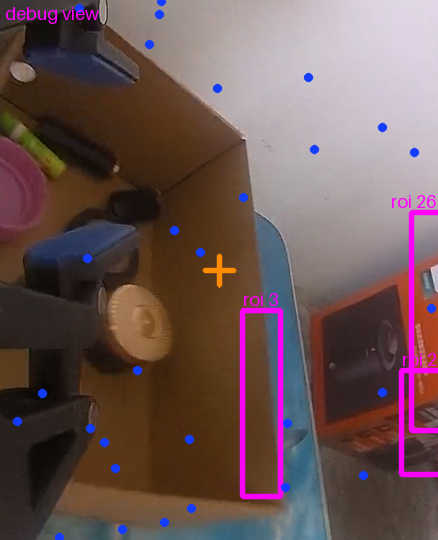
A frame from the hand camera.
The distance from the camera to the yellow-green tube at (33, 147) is three hundred seventy-five millimetres.
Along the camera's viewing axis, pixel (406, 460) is one thousand four hundred fifty-six millimetres out.
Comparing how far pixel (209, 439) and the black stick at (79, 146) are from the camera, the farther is the black stick at (79, 146).
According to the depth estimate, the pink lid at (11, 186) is three hundred forty-five millimetres from the camera.
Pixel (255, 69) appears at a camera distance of one thousand one millimetres.
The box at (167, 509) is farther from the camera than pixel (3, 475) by one hundred seventy-one millimetres.
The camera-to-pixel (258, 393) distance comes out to three hundred twenty-five millimetres.
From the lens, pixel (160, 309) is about three hundred seventy-one millimetres away.
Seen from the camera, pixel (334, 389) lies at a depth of one thousand three hundred seventy-six millimetres.
